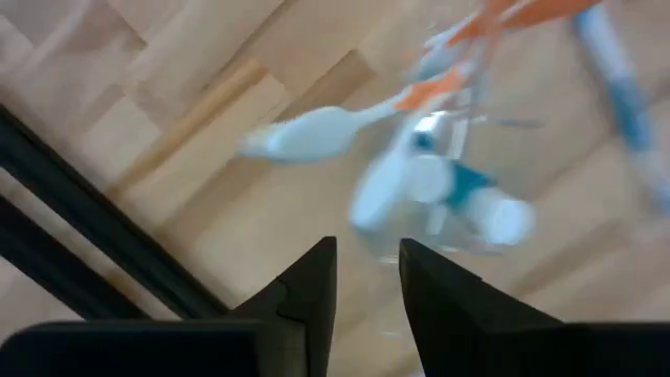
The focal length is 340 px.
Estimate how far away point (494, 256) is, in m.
0.265
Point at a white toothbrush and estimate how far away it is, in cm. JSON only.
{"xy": [304, 139], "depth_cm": 23.1}
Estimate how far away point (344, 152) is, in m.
0.238
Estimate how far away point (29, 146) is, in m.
0.223
